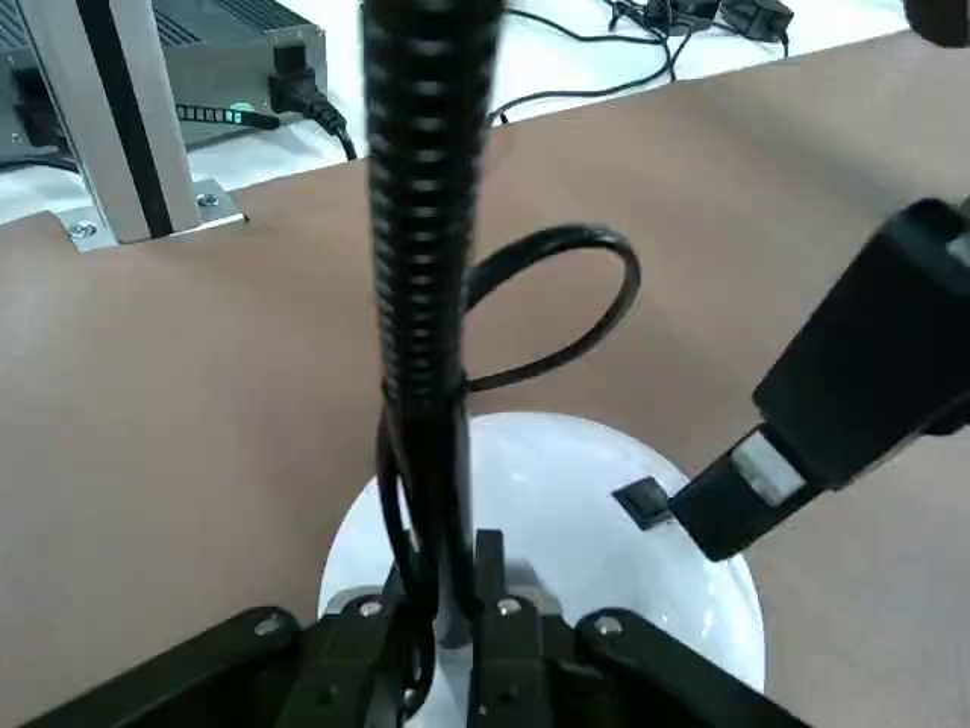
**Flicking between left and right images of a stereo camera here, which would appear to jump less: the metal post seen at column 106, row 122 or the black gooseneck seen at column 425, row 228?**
the metal post

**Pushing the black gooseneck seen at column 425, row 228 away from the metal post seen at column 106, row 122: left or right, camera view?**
right

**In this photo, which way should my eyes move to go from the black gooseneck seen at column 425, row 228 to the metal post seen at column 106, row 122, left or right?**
left

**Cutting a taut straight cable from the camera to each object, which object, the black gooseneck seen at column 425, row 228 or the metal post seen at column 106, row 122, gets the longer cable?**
the metal post

